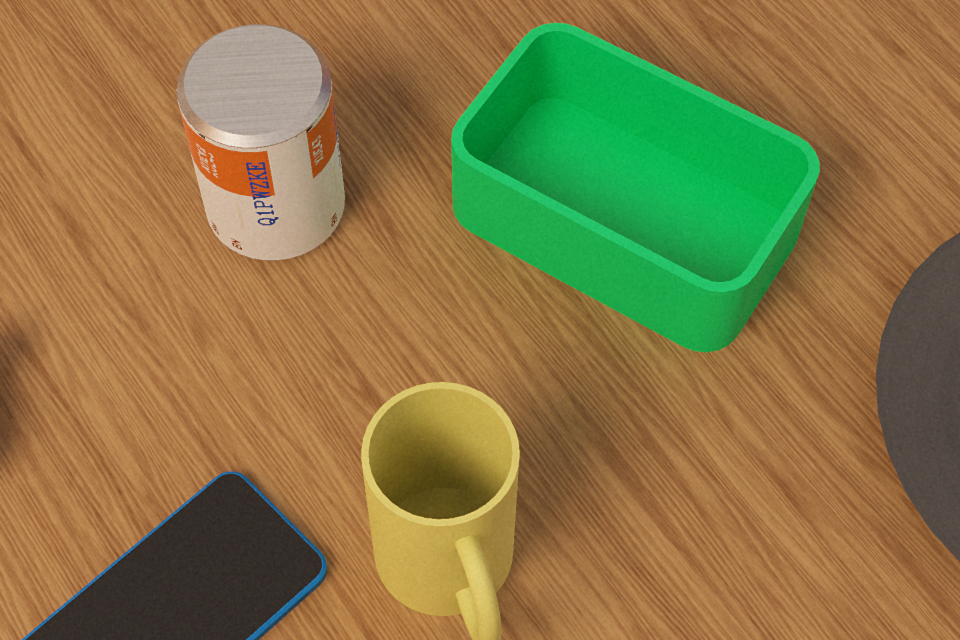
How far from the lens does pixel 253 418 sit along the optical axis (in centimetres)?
82.6

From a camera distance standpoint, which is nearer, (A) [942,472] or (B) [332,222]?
(A) [942,472]

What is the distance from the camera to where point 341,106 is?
3.020 ft

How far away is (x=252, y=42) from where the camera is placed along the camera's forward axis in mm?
803

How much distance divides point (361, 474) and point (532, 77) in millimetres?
239

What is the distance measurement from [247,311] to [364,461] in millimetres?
188

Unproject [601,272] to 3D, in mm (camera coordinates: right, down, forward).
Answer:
(61, -24, 835)

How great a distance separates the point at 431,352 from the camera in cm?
84.5

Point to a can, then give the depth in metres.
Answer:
[263, 140], 0.777 metres

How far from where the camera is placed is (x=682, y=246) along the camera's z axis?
2.865 ft

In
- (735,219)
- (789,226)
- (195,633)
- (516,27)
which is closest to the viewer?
(195,633)

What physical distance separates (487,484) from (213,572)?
135 mm

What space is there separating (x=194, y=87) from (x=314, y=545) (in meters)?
0.225

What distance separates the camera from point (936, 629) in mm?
774

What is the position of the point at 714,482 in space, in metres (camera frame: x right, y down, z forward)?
(0.115, 0.079, 0.810)

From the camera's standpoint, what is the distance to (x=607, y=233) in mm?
809

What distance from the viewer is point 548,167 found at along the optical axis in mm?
898

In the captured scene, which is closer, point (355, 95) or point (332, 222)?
point (332, 222)
